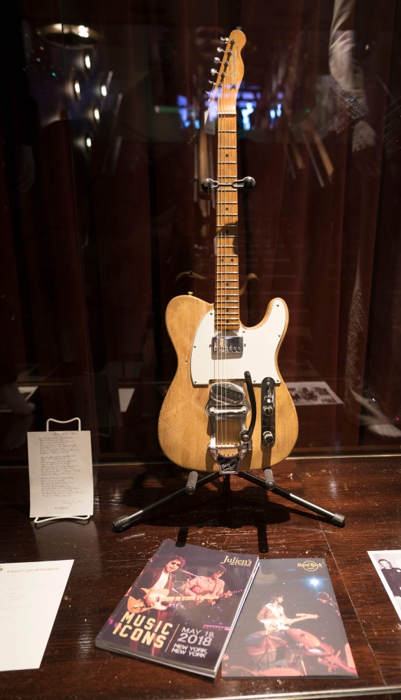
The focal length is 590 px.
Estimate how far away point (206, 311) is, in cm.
126.1
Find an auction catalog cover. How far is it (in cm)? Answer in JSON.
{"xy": [182, 608], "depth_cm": 108.8}
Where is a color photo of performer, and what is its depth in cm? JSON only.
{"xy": [289, 625], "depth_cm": 105.6}
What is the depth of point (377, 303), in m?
1.566
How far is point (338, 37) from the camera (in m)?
1.381
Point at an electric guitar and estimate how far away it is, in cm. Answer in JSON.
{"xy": [218, 334], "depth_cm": 126.1}
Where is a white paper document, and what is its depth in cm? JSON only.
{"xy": [60, 473], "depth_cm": 133.2}
